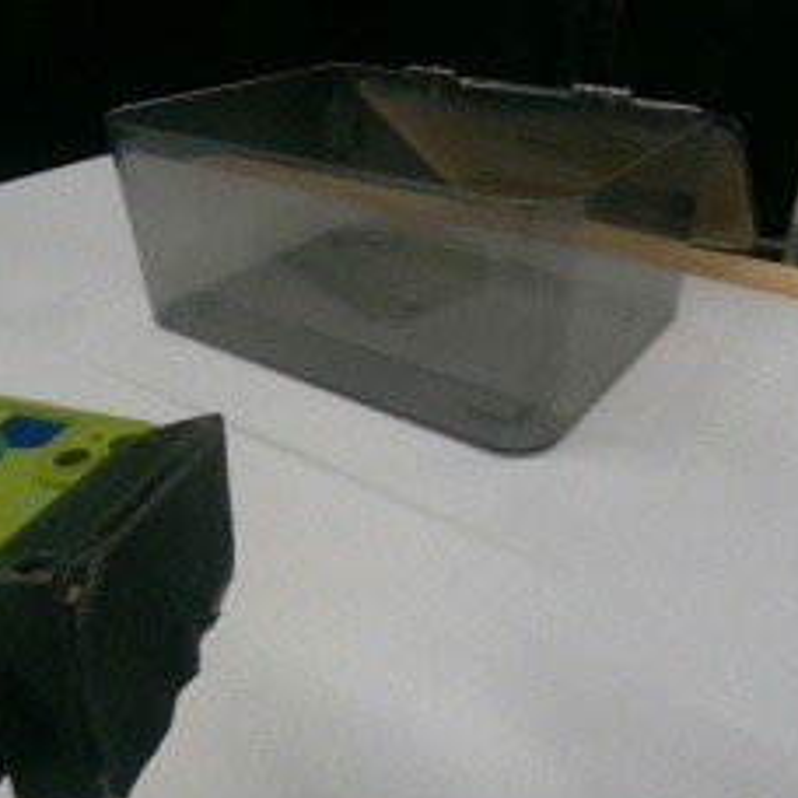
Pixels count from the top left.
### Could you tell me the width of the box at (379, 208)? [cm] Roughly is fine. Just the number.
25

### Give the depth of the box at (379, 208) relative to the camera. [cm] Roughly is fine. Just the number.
26

